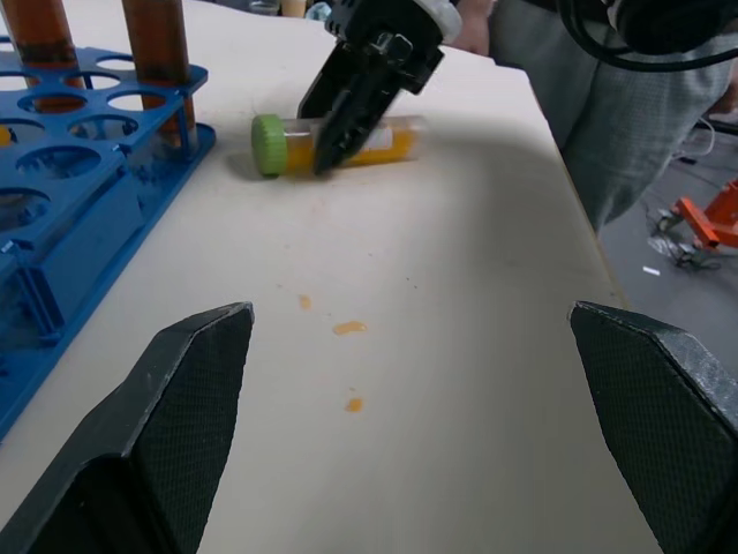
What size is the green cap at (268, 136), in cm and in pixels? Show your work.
Actual span ≈ 3.4 cm
Edges: (266, 114), (272, 175)
Span in pixels = √((272 - 266)² + (175 - 114)²) = 61 px
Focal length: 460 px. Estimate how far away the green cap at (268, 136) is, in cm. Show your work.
Distance = focal length × actual span / span in pixels = 460 × 3.4 / 61 = 25.6 cm
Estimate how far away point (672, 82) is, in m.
0.657
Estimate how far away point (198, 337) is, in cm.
7.4
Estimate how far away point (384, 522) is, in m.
0.131
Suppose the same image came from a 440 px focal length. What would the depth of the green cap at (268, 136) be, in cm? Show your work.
Distance = focal length × actual span / span in pixels = 440 × 3.4 / 61 = 24.5 cm
